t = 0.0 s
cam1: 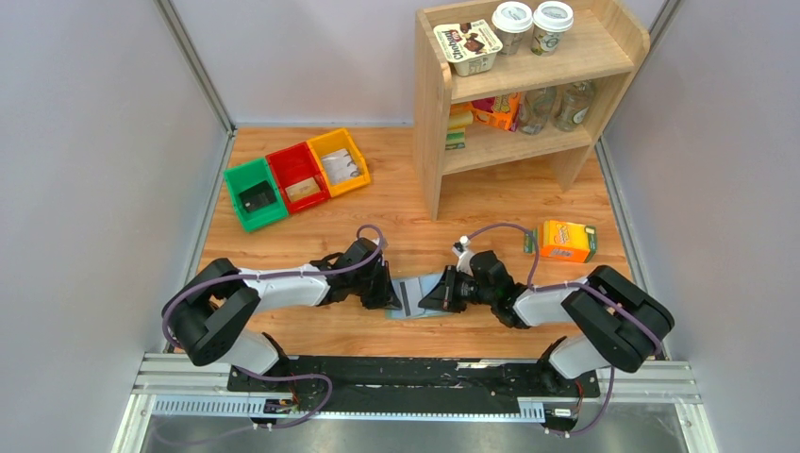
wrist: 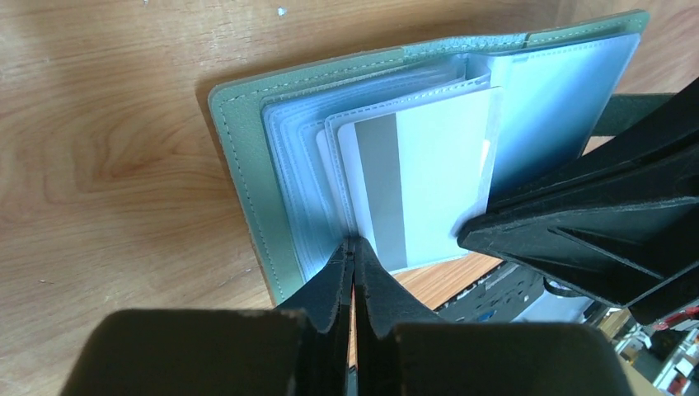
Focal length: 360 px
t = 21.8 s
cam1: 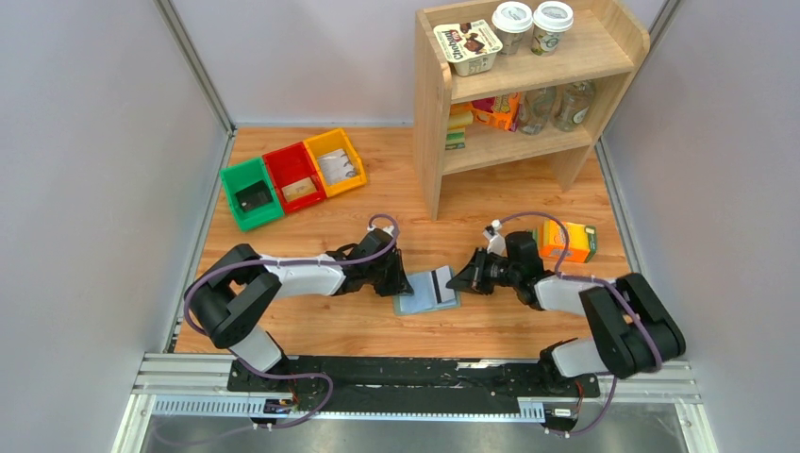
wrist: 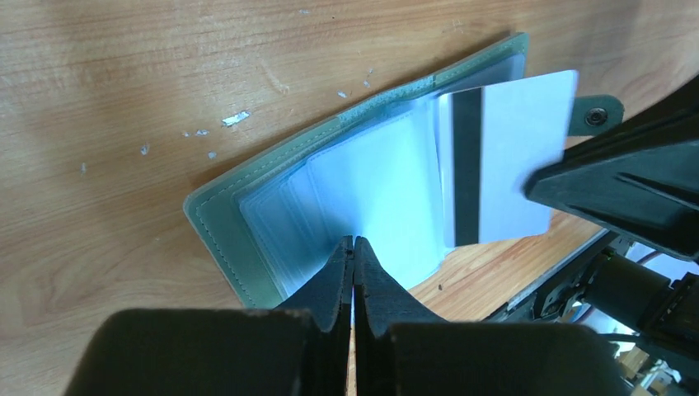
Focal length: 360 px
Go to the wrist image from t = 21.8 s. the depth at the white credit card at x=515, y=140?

15.0 cm

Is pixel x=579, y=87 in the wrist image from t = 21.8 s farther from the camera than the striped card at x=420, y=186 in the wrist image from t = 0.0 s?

yes

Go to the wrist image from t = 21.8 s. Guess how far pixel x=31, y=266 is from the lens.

9.3 cm

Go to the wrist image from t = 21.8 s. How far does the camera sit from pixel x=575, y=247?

35.4 cm

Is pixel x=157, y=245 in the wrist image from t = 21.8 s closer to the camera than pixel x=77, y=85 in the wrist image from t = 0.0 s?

no

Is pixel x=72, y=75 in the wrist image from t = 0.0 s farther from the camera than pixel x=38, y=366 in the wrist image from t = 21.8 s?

no

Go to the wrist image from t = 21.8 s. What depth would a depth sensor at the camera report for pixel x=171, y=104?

9.6 cm

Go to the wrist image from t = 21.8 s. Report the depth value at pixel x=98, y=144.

9.0 cm

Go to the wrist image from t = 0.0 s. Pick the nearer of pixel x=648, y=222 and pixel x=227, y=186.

pixel x=227, y=186

